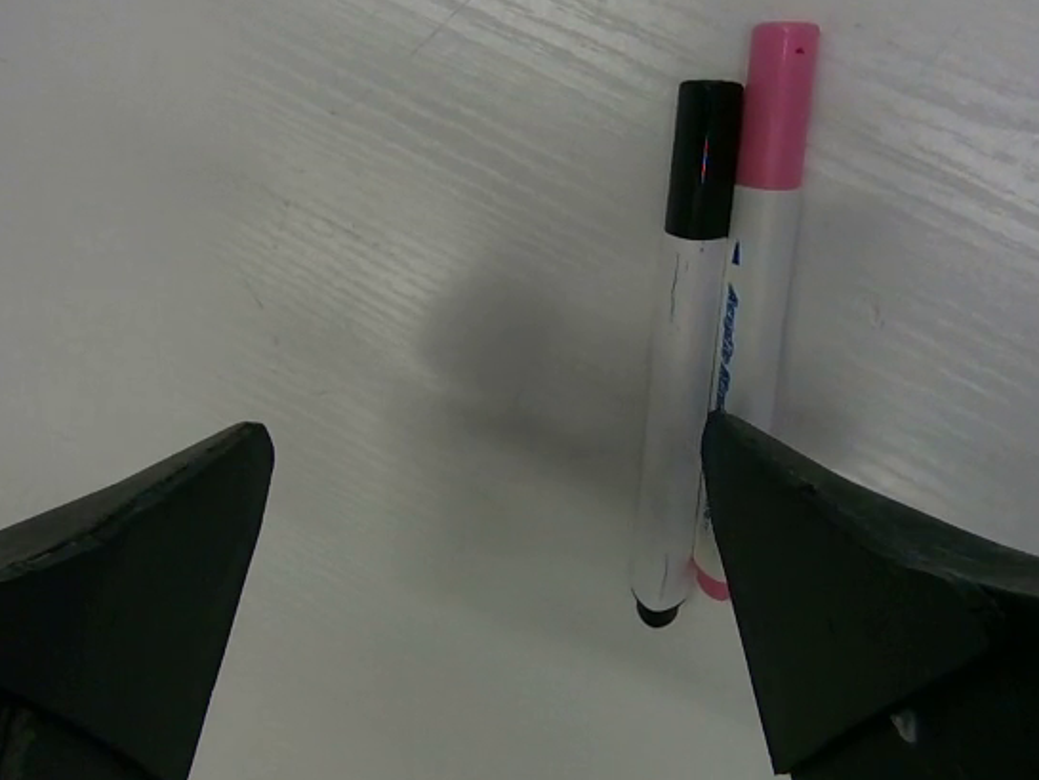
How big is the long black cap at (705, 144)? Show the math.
True span ~ 3.1 cm
Edges: (695, 240), (713, 81)
Span in pixels = sqrt((713 - 695)**2 + (240 - 81)**2) = 160 px
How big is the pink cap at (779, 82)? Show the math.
True span ~ 3.0 cm
Edges: (767, 190), (787, 23)
Span in pixels = sqrt((787 - 767)**2 + (190 - 23)**2) = 168 px
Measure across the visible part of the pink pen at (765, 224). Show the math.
True span ~ 1.3 cm
Edges: (730, 220), (798, 228)
Span in pixels = sqrt((798 - 730)**2 + (228 - 220)**2) = 68 px
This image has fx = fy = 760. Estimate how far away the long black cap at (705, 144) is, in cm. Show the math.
Depth = focal length * true span / span in pixels = 760 * 3.1 / 160 = 14.7 cm
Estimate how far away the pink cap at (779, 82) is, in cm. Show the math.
Depth = focal length * true span / span in pixels = 760 * 3.0 / 168 = 13.6 cm
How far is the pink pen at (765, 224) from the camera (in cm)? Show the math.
Depth = focal length * true span / span in pixels = 760 * 1.3 / 68 = 14.5 cm
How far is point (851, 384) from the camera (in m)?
0.157
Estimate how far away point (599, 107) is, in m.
0.157
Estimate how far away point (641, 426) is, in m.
0.174
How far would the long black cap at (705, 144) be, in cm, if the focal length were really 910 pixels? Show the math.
Depth = focal length * true span / span in pixels = 910 * 3.1 / 160 = 17.6 cm
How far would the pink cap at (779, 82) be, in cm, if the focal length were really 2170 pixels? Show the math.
Depth = focal length * true span / span in pixels = 2170 * 3.0 / 168 = 38.8 cm
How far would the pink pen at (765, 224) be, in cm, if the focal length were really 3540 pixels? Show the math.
Depth = focal length * true span / span in pixels = 3540 * 1.3 / 68 = 67.7 cm
